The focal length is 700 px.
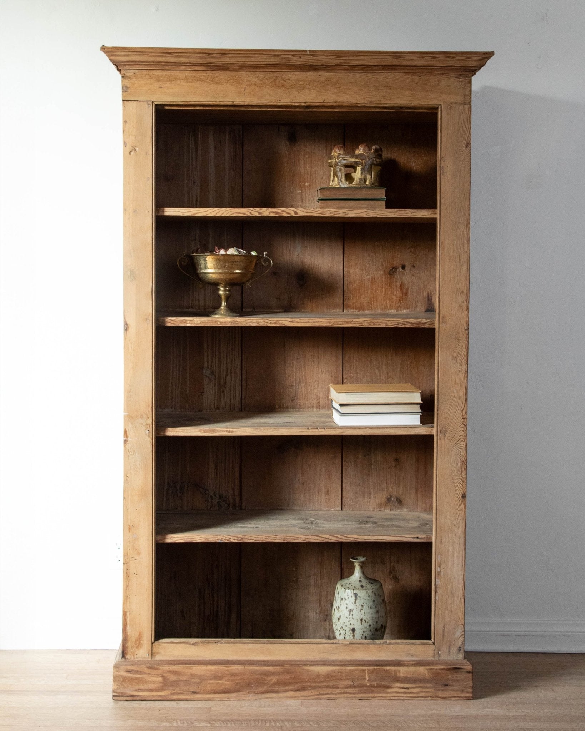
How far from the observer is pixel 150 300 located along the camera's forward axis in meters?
2.17

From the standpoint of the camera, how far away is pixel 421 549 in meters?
2.57

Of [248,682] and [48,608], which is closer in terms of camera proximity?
[248,682]

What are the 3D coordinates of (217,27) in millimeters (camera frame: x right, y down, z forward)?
(-271, -1226, 2521)

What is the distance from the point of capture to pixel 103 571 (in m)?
2.60

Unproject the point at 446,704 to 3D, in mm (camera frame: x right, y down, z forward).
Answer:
(483, 1064, 2184)

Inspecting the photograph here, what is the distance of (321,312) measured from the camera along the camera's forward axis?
250cm

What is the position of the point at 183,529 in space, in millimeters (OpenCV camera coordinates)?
(-360, 541, 2289)

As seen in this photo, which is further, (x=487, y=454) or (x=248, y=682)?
(x=487, y=454)

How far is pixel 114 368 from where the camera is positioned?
2568 millimetres

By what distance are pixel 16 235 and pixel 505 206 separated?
5.90ft

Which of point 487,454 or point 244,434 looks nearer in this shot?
point 244,434

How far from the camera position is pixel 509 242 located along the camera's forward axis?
8.45 ft

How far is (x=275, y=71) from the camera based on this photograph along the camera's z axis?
2148 mm

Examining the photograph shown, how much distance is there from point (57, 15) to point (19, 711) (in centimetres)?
236

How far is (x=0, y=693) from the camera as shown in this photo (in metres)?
2.24

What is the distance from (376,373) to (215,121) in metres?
1.05

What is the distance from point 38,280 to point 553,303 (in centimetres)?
191

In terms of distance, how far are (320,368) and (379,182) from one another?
0.68m

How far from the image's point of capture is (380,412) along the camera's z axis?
88.4 inches

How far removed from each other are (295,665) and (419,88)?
1.85m
